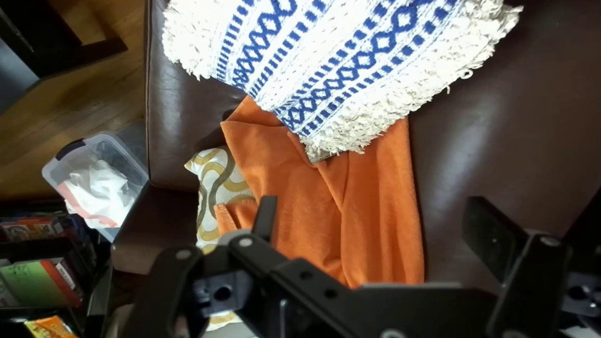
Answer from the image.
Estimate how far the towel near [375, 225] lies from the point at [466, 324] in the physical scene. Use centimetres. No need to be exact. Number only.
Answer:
63
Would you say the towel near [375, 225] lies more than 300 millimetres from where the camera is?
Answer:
Yep.
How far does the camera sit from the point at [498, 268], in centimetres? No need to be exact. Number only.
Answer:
13
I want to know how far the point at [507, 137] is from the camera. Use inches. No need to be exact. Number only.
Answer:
22
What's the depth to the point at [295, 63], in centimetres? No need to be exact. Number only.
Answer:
57
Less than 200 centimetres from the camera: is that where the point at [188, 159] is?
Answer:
Yep.
